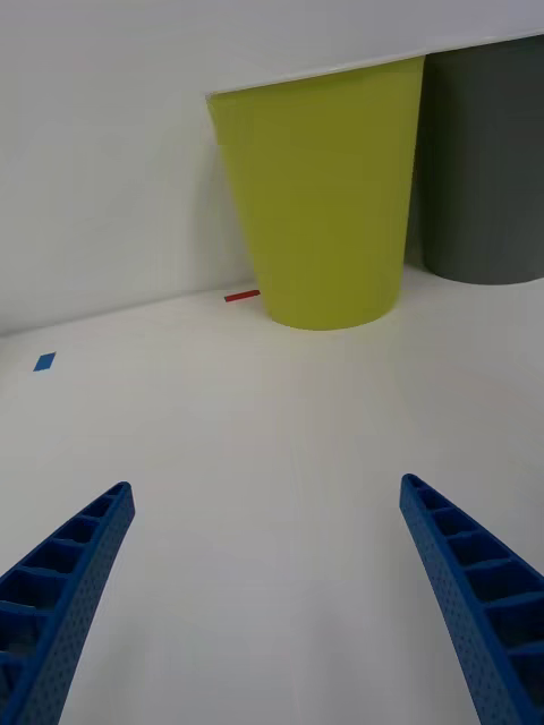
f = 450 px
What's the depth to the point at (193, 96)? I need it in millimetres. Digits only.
485
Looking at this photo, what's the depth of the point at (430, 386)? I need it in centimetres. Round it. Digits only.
36
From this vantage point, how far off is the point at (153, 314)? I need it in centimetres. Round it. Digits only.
57
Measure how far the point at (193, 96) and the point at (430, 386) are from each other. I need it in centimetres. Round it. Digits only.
40
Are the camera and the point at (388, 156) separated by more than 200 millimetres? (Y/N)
Y
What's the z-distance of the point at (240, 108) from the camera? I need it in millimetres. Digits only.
351
